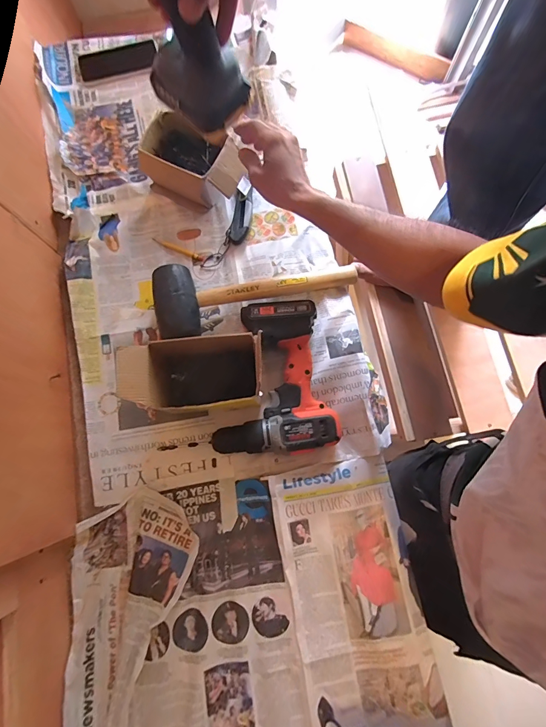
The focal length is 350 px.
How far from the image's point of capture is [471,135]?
0.434 meters

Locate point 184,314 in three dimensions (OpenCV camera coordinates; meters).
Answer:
(-0.135, -0.074, 0.537)

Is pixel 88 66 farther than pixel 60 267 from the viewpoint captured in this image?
Yes

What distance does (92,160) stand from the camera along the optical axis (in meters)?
0.660

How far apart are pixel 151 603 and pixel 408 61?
2.214 m

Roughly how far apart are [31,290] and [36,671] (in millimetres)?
493

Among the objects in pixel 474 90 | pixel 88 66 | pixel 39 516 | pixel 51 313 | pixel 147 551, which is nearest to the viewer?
pixel 474 90

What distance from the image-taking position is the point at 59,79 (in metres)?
0.694

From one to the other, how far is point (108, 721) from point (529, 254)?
2.253 ft

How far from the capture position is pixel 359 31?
5.353 feet

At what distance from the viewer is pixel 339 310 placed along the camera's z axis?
58.3 centimetres

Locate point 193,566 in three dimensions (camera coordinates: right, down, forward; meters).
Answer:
(-0.114, 0.291, 0.504)

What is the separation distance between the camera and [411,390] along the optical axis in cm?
76.4

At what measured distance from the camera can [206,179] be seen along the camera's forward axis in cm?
57.5

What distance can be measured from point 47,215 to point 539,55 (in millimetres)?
702

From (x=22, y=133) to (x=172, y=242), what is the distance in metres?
0.307

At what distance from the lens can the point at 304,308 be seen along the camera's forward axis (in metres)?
0.519

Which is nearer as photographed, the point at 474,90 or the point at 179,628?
the point at 474,90

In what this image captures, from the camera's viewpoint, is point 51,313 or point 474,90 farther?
point 51,313

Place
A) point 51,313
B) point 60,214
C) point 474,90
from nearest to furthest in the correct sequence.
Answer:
point 474,90
point 51,313
point 60,214

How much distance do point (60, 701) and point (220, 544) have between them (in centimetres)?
25.9

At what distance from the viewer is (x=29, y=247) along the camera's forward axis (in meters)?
0.530

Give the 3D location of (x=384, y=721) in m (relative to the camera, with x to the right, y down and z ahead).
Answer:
(0.144, 0.465, 0.457)
